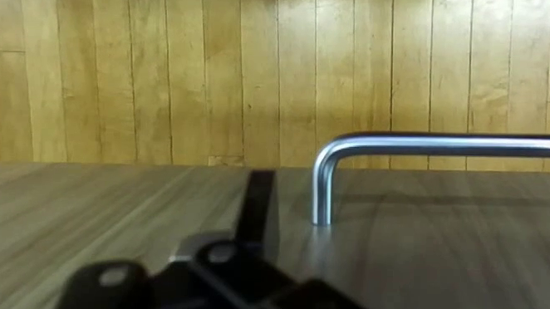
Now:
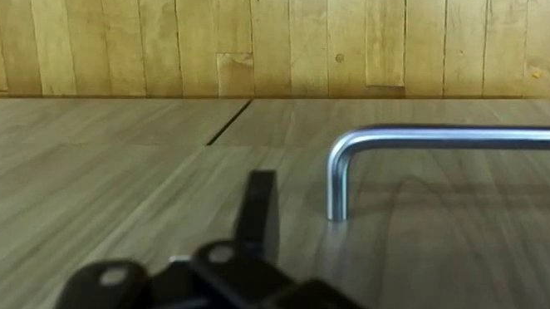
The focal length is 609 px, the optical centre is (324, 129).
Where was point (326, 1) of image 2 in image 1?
[315, 109]
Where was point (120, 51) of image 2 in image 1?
[114, 152]
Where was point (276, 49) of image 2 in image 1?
[266, 153]
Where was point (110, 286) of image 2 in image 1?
on the gripper
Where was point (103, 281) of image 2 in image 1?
on the gripper
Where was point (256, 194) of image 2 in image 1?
on the gripper
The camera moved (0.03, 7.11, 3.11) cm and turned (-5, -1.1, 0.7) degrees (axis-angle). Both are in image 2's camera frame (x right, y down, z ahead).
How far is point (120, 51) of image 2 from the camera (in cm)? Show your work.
Same point in image 1: (114, 152)
Lens distortion: small
Without the rotation = (114, 152) rotated by (5, 1.1, -0.7) degrees = (127, 101)
Parallax in y = 101 - 51 = 50 px
Pixels from centre = 101 - 129 = -28 px
Depth = (focal length * move down - pixels from centre * move ahead) / parallax = (609 * 7.11 - (-28) * 3.11) / 50 = (4329.99 - (-87.08)) / 50 = 4417.07 / 50 = 88.3 cm
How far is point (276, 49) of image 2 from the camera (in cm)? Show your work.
Same point in image 1: (266, 153)
Lens distortion: small
Without the rotation = (266, 153) rotated by (5, 1.1, -0.7) degrees = (278, 100)
Parallax in y = 100 - 49 = 51 px
Pixels from centre = 100 - 129 = -29 px
Depth = (focal length * move down - pixels from centre * move ahead) / parallax = (609 * 7.11 - (-29) * 3.11) / 51 = (4329.99 - (-90.19)) / 51 = 4420.18 / 51 = 86.7 cm
